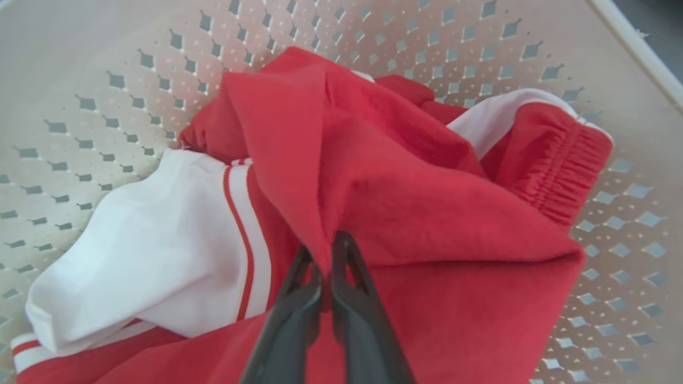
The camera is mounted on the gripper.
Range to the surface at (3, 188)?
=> approximately 106 millimetres
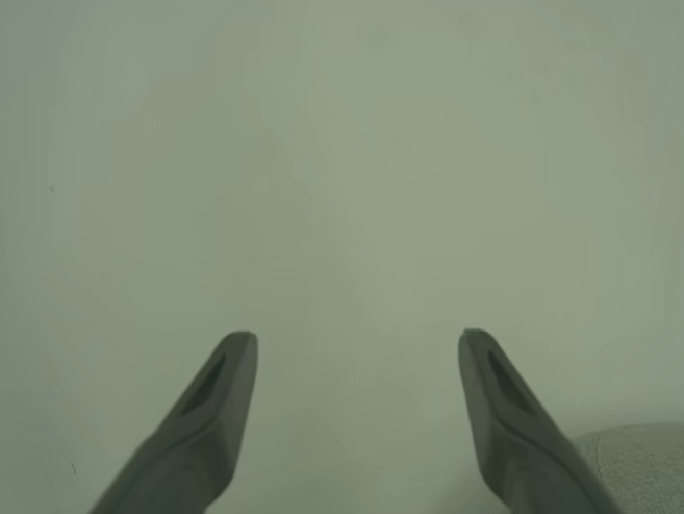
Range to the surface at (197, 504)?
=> approximately 77 millimetres
